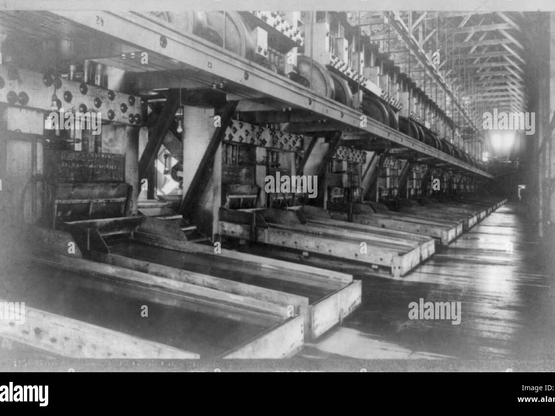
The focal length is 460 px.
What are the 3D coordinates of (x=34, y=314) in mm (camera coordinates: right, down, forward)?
(-1075, 472, 2072)

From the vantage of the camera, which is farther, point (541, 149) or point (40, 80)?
point (541, 149)

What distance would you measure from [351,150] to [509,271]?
13.1 ft

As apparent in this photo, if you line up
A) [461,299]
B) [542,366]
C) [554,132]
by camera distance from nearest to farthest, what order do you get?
[542,366] → [461,299] → [554,132]

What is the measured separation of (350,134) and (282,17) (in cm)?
194

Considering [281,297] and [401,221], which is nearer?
[281,297]

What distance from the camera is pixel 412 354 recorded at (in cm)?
253

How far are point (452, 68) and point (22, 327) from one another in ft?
50.4

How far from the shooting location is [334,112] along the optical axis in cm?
509

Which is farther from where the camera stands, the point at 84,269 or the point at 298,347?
the point at 84,269

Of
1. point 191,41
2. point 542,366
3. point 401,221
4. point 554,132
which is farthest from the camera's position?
point 401,221

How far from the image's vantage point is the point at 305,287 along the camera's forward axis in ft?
10.6

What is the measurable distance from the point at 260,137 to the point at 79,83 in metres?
2.59

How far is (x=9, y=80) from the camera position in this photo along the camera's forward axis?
299 centimetres

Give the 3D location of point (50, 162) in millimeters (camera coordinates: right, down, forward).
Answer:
(-1649, -333, 3400)

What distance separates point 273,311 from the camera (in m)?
2.56

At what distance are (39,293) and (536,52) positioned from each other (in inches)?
404

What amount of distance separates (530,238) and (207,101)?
657 cm

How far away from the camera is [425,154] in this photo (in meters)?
9.61

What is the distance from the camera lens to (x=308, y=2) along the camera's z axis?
2.49 m

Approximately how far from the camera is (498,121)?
3.39 metres

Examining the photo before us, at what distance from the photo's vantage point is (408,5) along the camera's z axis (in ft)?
8.05

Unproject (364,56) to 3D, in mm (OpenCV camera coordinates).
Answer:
(1995, -3484, 10516)
